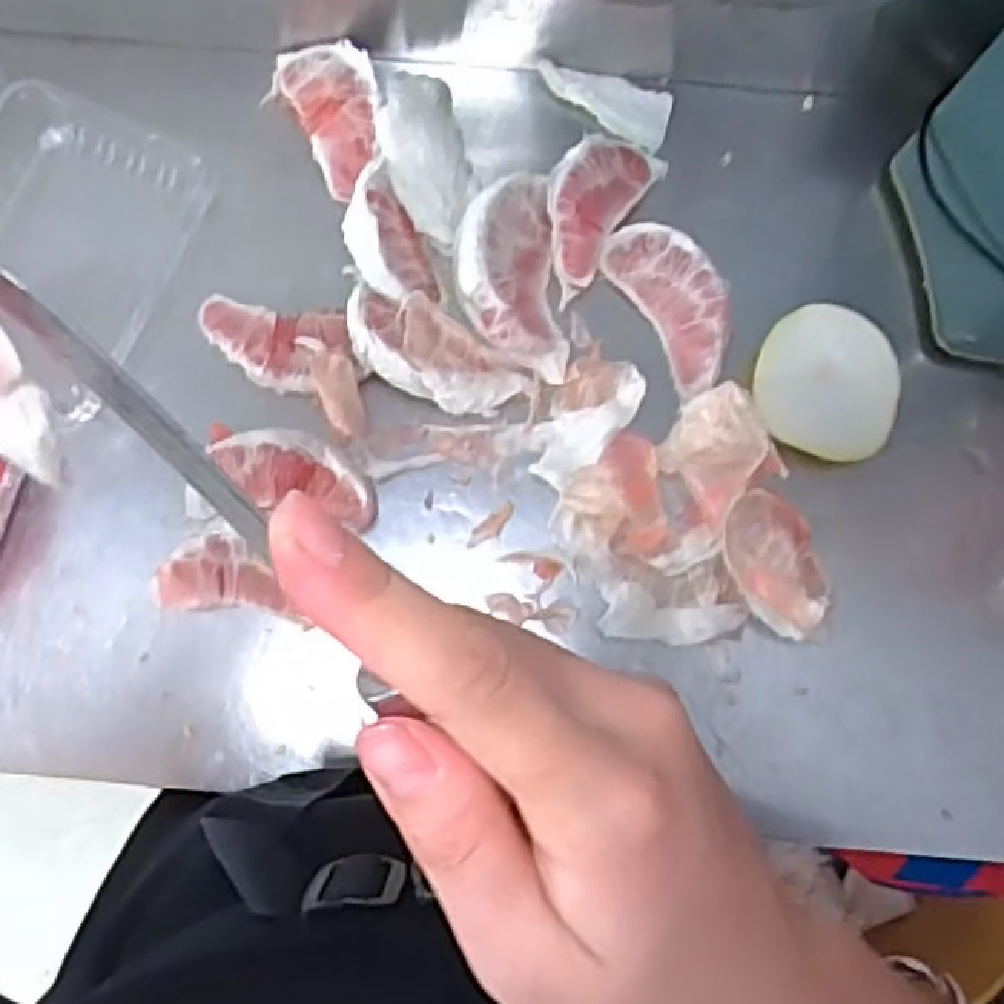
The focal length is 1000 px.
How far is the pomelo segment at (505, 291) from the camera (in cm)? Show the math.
Opposite edges: (520, 173), (547, 383)
Actual size ≈ 11.6 cm
Size in the image = √((547 − 520)² + (383 − 173)²) = 212 px
Distance from the camera = focal length × actual size ÷ size in the image = 1000 × 11.6 ÷ 212 = 54.7 cm
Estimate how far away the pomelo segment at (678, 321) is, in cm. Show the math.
Opposite edges: (619, 229), (716, 383)
Actual size ≈ 10.0 cm
Size in the image = √((716 − 619)² + (383 − 229)²) = 182 px
Distance from the camera = focal length × actual size ÷ size in the image = 1000 × 10.0 ÷ 182 = 54.9 cm
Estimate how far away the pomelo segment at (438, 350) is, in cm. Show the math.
Opposite edges: (349, 297), (500, 407)
Actual size ≈ 10.1 cm
Size in the image = √((500 − 349)² + (407 − 297)²) = 187 px
Distance from the camera = focal length × actual size ÷ size in the image = 1000 × 10.1 ÷ 187 = 54.0 cm
